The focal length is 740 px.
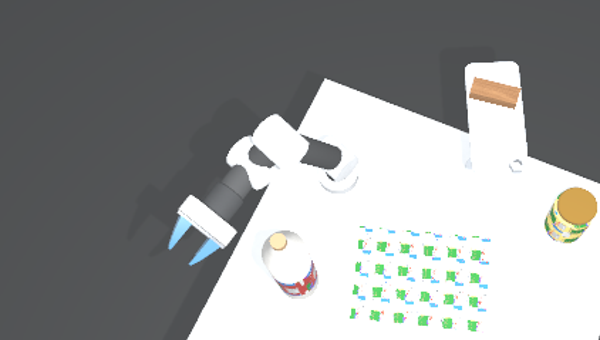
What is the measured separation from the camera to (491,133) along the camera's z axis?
4.606ft

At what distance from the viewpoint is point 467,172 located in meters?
1.67

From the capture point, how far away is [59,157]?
103.65 inches

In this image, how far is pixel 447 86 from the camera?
2.55 meters

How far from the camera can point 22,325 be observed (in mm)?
2421

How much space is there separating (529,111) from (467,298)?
1.10m

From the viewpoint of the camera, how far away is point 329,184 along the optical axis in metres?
1.67

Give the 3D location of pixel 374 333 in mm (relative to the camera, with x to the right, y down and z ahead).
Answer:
(160, 350, 1571)

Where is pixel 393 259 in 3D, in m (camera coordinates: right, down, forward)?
(0.206, 0.198, 1.625)

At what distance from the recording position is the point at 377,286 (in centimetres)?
160.7

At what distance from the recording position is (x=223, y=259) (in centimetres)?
241.7
